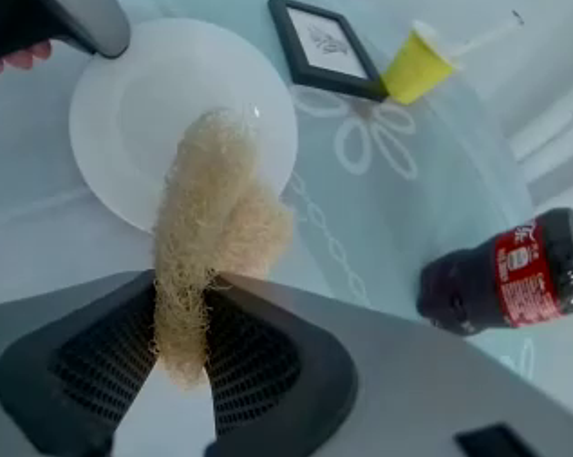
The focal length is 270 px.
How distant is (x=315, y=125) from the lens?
234 mm

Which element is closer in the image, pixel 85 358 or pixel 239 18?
pixel 85 358

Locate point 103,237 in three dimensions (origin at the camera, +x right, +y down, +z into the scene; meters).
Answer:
(-0.098, 0.011, 0.132)

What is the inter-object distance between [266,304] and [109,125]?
0.136m

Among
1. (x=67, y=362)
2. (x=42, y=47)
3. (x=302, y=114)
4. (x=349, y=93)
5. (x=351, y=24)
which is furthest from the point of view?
(x=351, y=24)

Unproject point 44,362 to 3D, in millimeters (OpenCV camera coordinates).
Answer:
(-48, 34, 45)

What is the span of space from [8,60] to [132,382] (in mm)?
187

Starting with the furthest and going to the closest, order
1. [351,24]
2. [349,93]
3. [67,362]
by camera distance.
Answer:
1. [351,24]
2. [349,93]
3. [67,362]

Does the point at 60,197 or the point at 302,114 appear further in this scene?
the point at 302,114

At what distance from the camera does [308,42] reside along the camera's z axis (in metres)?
0.263

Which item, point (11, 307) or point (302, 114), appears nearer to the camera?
point (11, 307)

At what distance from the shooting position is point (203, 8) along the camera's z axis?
0.227m

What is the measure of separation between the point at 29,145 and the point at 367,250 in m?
0.248

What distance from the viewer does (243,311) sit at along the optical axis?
89mm

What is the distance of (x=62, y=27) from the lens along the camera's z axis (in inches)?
3.53

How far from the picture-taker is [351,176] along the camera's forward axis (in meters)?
0.234

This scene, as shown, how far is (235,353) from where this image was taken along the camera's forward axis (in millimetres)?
99

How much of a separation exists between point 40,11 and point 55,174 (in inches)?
3.99

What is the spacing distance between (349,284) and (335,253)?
23 millimetres

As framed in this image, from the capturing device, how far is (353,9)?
37.5cm

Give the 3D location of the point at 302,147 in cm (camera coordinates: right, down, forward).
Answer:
(1.5, -6.3, 21.9)

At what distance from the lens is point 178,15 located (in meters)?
0.206

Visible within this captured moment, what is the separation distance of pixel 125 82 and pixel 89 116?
0.033m
